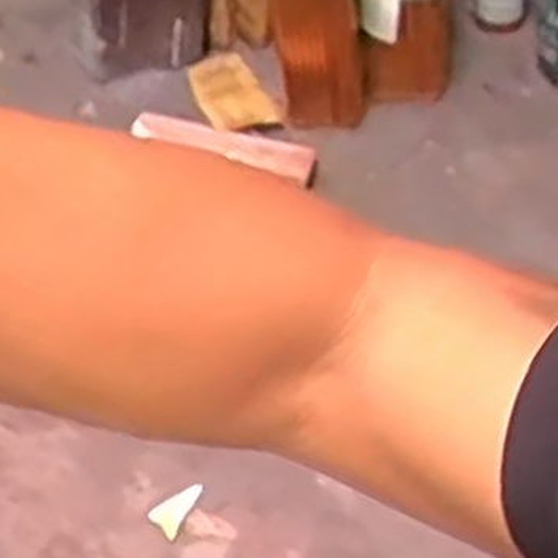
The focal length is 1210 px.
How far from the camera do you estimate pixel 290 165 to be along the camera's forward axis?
4.856 ft

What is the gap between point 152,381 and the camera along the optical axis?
33.5 centimetres

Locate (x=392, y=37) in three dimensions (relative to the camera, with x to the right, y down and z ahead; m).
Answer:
(0.144, -0.303, 1.546)

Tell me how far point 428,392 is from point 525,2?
4.424 feet

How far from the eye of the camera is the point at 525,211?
1474 millimetres

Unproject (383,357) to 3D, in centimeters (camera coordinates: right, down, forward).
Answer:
(3.0, 2.3, 34.5)

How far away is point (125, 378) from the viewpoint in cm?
33.2

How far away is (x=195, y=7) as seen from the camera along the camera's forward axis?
5.313ft

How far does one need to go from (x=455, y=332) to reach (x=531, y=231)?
1.157 meters

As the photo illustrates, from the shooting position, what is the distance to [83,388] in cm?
33.0

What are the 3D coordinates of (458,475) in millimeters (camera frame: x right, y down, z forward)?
(50, 55, 330)

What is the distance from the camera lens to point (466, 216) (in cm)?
149.7

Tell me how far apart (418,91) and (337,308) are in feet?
4.268

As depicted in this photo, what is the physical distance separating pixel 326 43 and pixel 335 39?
0.015m

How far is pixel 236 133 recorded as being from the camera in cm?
150.0

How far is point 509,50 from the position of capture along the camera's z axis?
161.5cm
